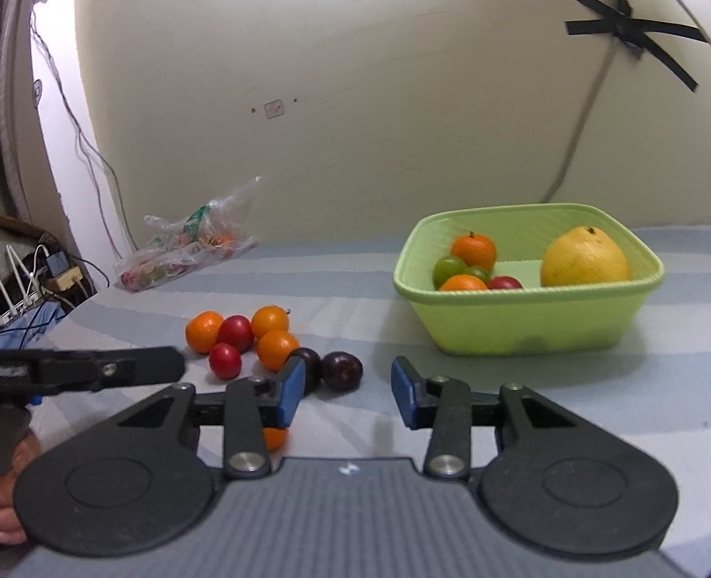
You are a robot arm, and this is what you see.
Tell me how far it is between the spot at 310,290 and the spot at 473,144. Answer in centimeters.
Just about 25.9 centimeters.
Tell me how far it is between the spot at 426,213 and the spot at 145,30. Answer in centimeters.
Just about 65.2 centimeters.
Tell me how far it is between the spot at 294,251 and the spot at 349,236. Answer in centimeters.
Just about 8.4 centimeters.
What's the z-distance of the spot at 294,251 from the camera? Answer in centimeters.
Around 49.6 centimeters.
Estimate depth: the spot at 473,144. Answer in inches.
14.4 inches or so.
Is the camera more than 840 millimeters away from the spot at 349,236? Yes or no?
no
